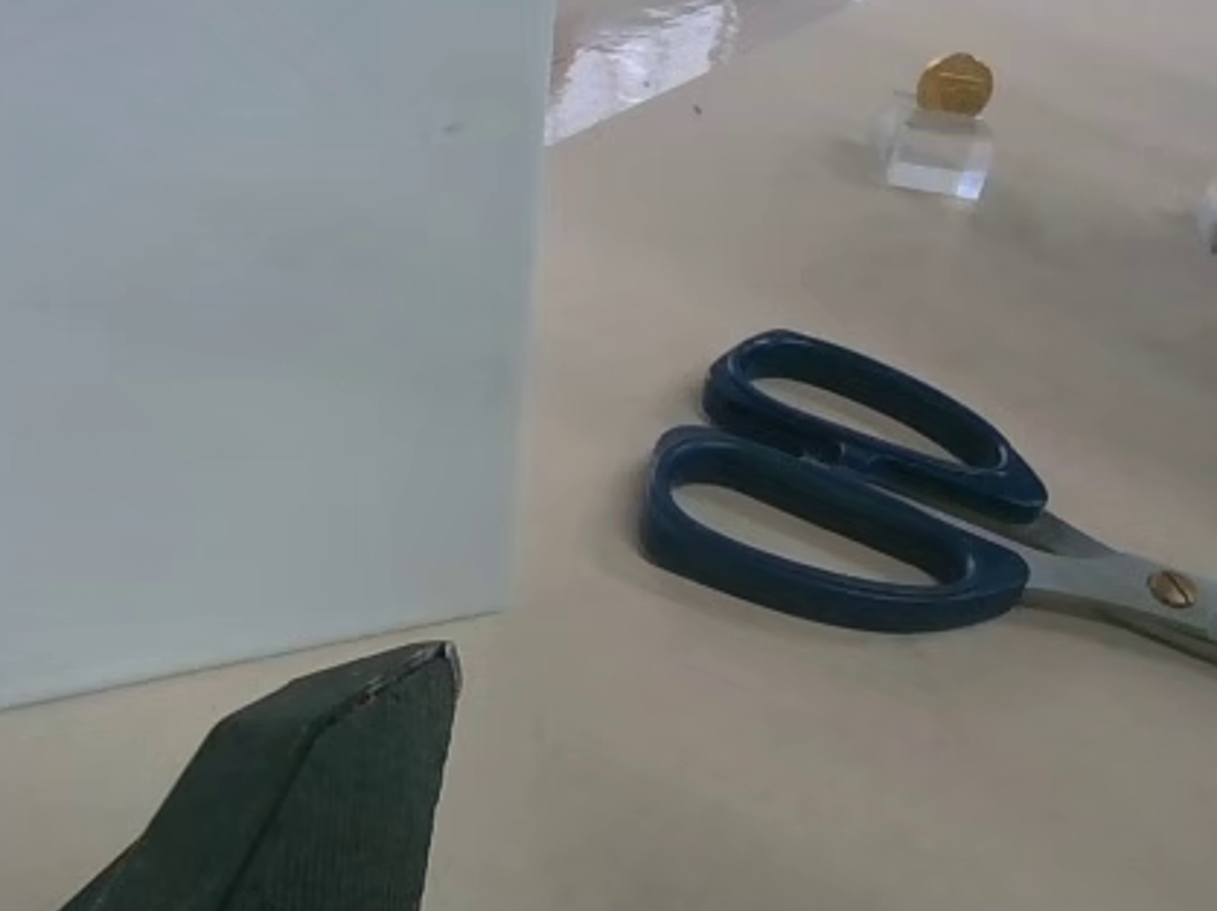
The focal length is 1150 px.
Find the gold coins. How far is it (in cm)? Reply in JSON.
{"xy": [956, 82], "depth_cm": 34.3}
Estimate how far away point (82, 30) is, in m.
0.114
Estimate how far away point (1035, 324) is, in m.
0.297
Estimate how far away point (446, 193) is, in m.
0.146
